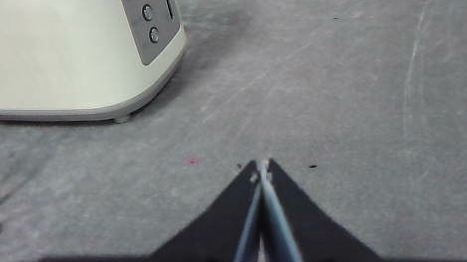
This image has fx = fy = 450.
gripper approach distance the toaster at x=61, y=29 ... 22.0 cm
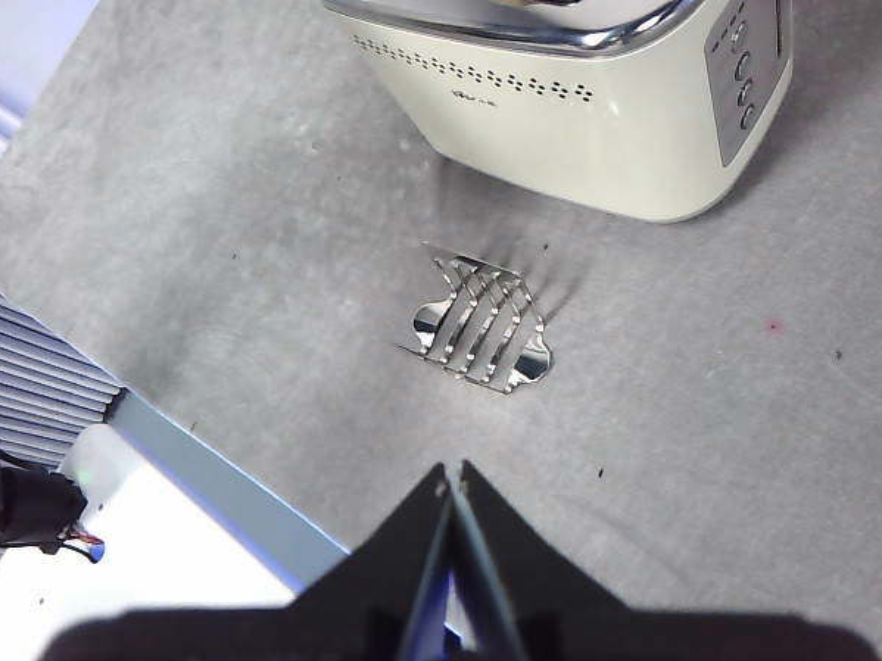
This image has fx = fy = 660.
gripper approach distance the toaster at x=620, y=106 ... 23.8 cm
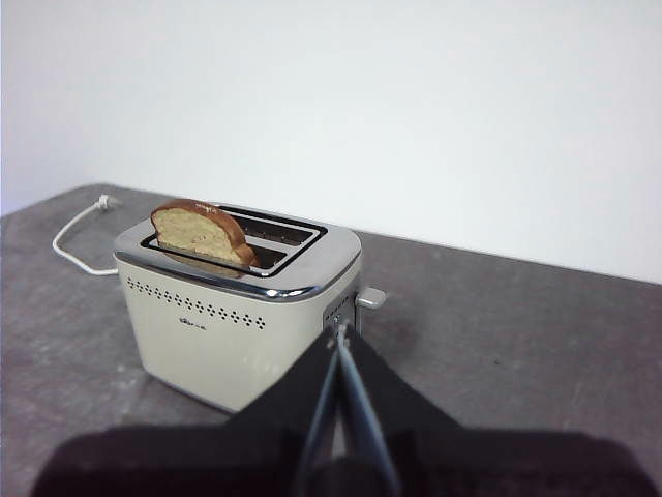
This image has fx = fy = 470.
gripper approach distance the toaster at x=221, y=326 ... 27.5 cm
